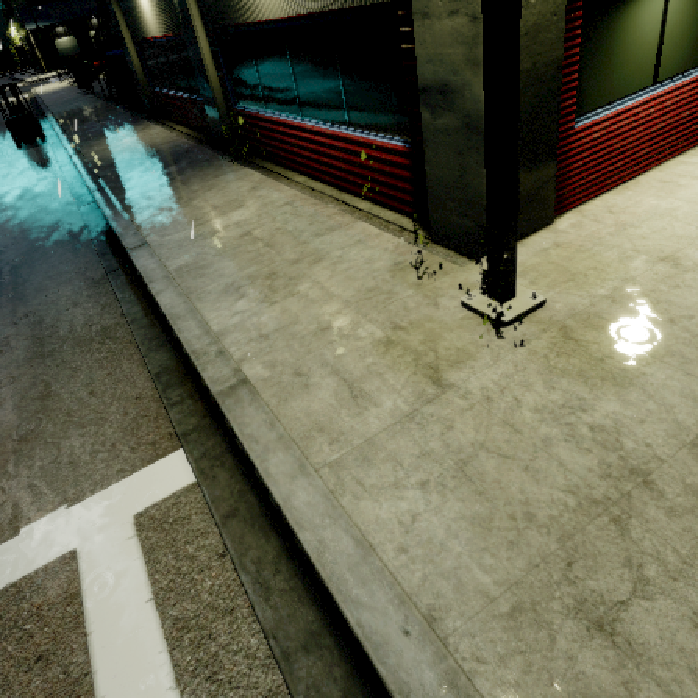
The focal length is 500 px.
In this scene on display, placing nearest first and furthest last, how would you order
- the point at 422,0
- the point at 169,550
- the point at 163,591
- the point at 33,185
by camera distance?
the point at 163,591
the point at 169,550
the point at 422,0
the point at 33,185

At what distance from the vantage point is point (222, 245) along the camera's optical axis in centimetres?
669

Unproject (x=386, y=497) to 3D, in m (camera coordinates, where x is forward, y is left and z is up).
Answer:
(3.31, -0.22, -0.91)

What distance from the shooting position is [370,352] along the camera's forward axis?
4.43 m

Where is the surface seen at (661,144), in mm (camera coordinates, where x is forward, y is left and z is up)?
(6500, -3954, 2640)

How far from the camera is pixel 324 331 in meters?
4.77

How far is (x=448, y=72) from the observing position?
459 cm

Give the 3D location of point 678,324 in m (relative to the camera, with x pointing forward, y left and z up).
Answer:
(4.15, -2.54, 0.23)

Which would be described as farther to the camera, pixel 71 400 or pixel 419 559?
pixel 71 400

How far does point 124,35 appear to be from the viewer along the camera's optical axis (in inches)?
590

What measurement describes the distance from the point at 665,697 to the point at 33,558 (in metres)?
3.78

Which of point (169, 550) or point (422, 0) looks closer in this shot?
point (169, 550)

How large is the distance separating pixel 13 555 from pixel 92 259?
17.5 feet

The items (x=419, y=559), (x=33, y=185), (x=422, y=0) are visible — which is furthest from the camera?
(x=33, y=185)

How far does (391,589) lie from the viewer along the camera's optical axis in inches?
112

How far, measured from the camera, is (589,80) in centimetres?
545

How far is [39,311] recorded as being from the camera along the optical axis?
6.60 m

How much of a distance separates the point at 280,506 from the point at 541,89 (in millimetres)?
4353

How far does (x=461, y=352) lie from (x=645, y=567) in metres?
1.89

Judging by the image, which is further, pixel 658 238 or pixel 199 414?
pixel 658 238

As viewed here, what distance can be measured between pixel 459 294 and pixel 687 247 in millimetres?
2161

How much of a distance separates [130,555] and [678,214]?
6019 mm

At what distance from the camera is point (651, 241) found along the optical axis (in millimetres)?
5122
